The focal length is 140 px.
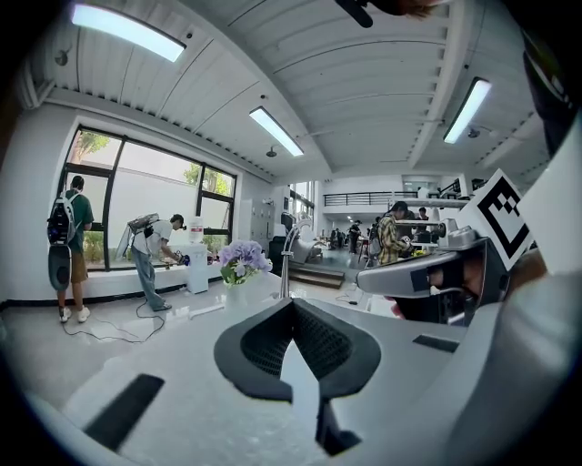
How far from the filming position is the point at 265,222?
3.45 m

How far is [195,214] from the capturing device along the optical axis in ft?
8.13

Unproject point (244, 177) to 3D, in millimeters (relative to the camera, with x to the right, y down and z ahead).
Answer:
(-1209, -1389, 3273)

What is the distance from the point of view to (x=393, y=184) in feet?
19.30

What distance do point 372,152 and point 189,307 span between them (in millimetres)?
4316

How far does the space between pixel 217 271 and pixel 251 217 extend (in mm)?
1377

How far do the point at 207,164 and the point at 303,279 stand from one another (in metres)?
3.36

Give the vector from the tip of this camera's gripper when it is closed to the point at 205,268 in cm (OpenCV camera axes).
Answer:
(-149.1, 58.6, 200.7)

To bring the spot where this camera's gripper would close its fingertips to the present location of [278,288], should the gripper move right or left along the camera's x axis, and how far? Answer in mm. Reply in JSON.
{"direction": "left", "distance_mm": 87}

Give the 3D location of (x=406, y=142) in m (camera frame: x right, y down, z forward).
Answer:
(2.165, -1.670, 1.847)

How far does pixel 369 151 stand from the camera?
2427 mm

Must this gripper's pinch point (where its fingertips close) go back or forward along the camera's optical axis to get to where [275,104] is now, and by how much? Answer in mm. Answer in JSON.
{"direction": "forward", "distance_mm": 1362}

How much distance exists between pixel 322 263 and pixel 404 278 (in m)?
4.20

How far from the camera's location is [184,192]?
226.0 centimetres

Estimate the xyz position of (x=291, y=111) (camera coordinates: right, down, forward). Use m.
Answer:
(0.000, -1.535, 1.428)

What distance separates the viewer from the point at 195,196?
8.083 feet

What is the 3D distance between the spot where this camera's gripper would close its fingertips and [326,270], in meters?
3.43

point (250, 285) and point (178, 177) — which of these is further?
point (178, 177)

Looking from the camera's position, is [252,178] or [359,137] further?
[252,178]

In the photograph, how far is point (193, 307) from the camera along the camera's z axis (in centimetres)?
158.3

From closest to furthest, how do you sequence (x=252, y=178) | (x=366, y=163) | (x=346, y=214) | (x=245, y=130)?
(x=245, y=130), (x=366, y=163), (x=252, y=178), (x=346, y=214)

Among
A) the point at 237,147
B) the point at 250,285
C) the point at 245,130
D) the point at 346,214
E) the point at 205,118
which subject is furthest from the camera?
the point at 346,214

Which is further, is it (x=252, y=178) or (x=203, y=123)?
(x=252, y=178)

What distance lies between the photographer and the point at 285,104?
130.8 cm

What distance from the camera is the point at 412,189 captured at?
6.40m

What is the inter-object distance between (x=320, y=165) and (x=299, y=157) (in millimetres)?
661

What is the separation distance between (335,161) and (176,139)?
336.0cm
